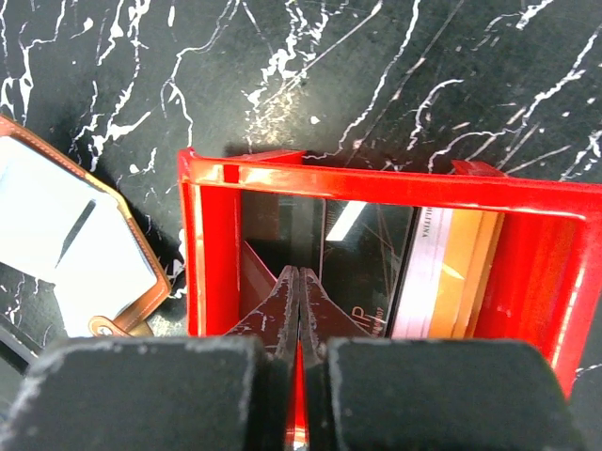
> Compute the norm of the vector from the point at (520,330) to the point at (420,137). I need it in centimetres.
10.0 centimetres
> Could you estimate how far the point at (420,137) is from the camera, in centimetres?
18.7 centimetres
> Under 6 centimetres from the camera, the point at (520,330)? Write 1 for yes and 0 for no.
0
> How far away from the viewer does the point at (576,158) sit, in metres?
0.170 metres
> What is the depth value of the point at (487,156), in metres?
0.181 metres
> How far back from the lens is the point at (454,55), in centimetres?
17.4 centimetres
